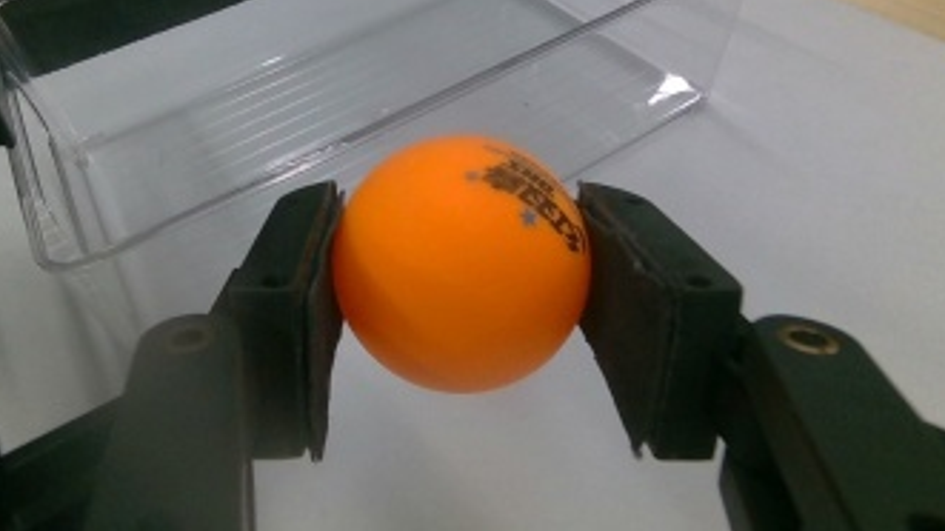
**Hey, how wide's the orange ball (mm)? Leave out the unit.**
36

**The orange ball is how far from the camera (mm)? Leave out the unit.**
79

